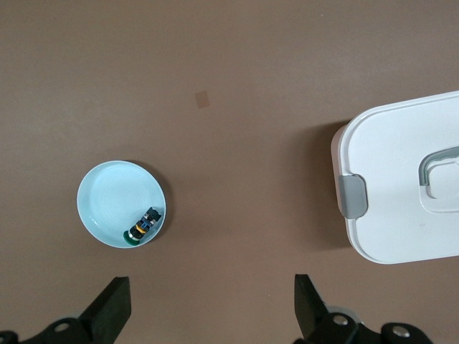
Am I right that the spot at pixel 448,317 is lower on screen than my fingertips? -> Yes.
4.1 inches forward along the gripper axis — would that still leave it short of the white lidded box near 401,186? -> yes
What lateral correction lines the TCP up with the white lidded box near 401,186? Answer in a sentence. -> Measured sideways from the fingers, the position of the white lidded box near 401,186 is 9.9 inches right.
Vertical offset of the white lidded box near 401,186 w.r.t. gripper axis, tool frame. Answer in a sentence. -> The vertical component of the white lidded box near 401,186's offset from the gripper axis, in the wrist image, is 1.0 inches up.
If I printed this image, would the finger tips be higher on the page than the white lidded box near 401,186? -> No.
